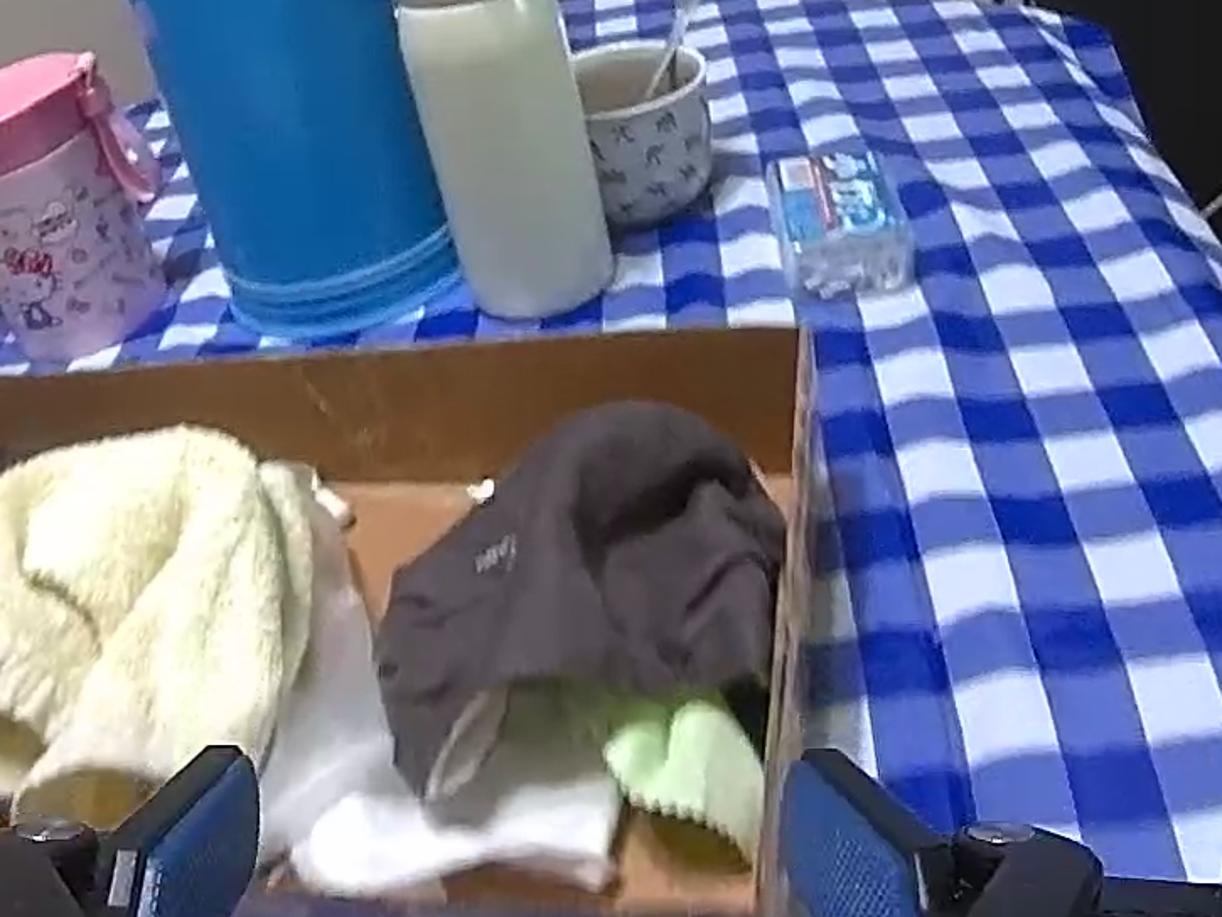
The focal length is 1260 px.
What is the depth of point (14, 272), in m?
0.585
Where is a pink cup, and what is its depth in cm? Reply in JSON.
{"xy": [41, 159], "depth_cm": 55.5}
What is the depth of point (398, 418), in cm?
45.3
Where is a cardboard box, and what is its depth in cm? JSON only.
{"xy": [407, 425], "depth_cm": 45.4}
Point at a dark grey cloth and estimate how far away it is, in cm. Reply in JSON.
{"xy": [622, 555], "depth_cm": 35.6}
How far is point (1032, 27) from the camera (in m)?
0.690
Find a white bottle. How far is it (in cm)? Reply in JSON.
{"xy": [472, 0], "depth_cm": 46.2}
